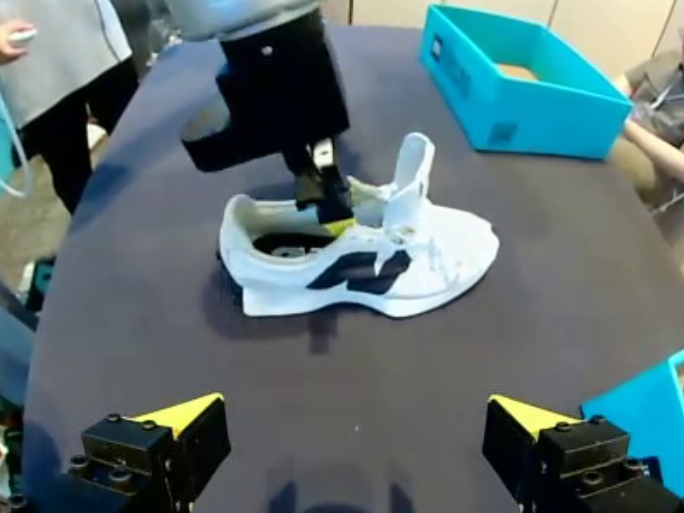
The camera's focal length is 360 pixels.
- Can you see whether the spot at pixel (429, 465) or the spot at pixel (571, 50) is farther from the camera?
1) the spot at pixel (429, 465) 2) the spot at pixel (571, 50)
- 2)
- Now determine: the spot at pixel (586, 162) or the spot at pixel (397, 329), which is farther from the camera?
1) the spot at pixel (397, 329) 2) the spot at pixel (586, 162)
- 2)
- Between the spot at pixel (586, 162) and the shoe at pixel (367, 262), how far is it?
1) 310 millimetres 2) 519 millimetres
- 2)
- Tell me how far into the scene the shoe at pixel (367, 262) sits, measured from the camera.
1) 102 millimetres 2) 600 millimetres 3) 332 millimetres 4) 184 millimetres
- 3)
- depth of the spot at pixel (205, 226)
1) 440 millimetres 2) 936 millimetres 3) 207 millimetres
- 1)
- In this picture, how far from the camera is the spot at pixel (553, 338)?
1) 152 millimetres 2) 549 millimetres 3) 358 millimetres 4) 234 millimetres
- 3)
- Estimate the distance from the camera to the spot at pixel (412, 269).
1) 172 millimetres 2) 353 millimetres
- 2)
